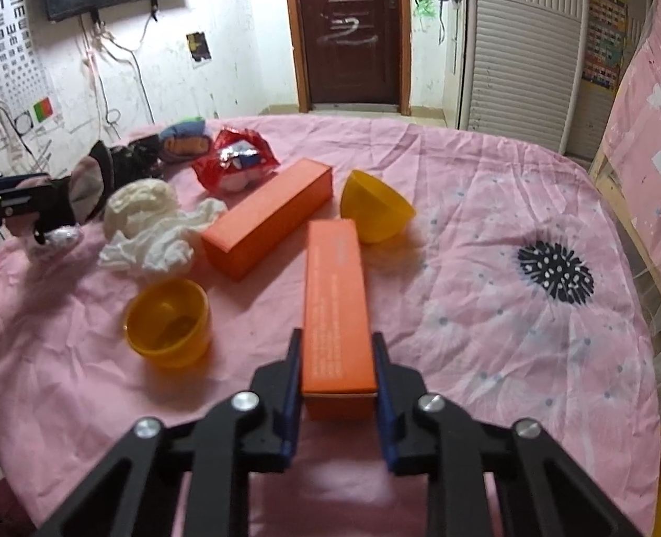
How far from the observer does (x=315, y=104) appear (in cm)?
245.6

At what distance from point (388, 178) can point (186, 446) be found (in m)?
0.204

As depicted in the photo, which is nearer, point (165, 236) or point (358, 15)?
point (165, 236)

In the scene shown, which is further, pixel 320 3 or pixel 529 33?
pixel 320 3

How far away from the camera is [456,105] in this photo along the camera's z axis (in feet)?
5.527

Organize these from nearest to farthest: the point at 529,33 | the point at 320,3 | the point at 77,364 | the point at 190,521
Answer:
the point at 190,521 → the point at 77,364 → the point at 529,33 → the point at 320,3

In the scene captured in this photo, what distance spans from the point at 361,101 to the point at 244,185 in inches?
99.83

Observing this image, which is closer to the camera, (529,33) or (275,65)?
(529,33)

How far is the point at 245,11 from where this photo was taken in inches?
69.85

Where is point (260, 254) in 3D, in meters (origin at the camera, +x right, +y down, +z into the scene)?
(-0.038, -0.007, 0.171)

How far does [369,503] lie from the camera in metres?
0.081

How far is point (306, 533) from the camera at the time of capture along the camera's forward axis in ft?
0.260

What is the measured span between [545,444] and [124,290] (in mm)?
207

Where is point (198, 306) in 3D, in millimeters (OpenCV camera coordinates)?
(-60, 17, 137)

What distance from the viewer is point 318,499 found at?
84 mm

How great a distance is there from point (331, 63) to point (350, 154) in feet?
8.075

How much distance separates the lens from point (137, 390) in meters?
0.120

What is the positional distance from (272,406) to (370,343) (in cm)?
4.0

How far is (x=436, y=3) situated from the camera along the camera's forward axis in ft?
5.199

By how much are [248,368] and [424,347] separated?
75 millimetres

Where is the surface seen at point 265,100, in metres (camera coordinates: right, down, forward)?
(-0.554, -1.429, 2.436)

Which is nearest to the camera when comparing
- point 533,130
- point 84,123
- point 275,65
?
point 84,123

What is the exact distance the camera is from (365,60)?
2.126 meters
